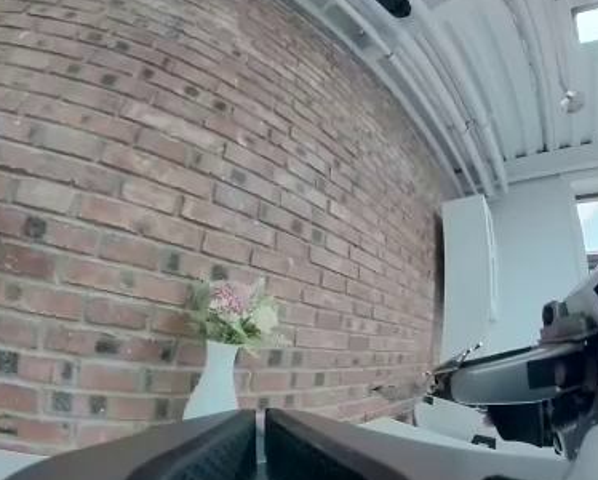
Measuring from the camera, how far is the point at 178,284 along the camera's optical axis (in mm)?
442

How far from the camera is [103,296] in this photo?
0.34 metres

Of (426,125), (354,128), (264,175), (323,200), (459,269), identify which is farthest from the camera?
(426,125)

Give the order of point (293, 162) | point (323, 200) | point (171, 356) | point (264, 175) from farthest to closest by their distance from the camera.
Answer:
point (323, 200), point (293, 162), point (264, 175), point (171, 356)

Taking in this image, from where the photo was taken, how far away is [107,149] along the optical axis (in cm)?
39.7

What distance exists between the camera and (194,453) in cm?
4.8

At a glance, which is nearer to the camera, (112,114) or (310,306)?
(112,114)

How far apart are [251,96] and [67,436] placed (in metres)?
0.94

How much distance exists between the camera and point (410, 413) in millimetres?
1091

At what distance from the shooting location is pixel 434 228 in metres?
1.59

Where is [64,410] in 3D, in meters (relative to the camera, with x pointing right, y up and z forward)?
(-0.409, -0.282, 0.234)

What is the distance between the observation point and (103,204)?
0.37 m

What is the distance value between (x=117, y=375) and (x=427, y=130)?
2391mm

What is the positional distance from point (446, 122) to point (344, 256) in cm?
170.4

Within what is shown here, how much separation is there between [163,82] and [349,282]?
80.1cm

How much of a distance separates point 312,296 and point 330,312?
3.73 inches

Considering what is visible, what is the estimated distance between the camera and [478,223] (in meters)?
1.39

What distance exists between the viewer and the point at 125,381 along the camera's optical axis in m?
0.32

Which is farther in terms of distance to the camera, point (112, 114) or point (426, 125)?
point (426, 125)

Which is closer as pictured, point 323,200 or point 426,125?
point 323,200

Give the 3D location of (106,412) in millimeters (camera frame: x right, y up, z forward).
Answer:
(-351, -304, 283)

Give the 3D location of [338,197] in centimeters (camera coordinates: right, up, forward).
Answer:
(13.7, 15.0, 86.6)

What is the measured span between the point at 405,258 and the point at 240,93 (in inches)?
39.55
